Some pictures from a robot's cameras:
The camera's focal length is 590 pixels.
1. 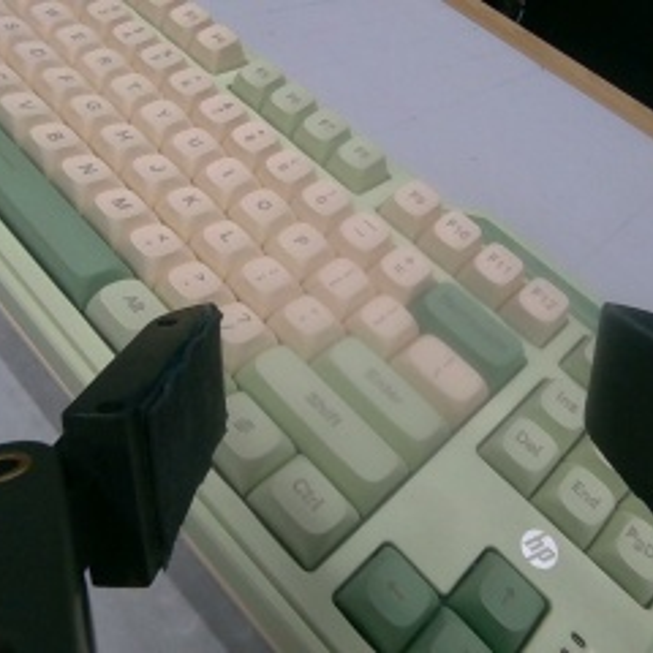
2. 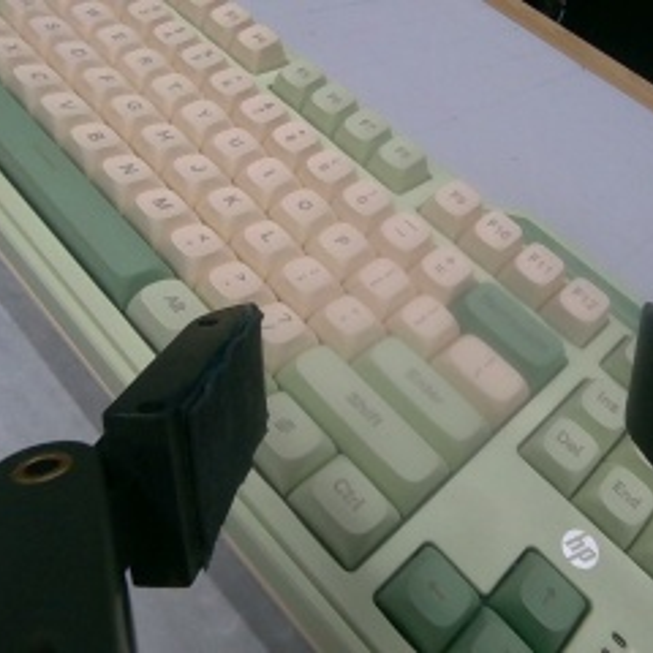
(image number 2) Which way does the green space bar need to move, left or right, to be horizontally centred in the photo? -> Right
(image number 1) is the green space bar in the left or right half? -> Left
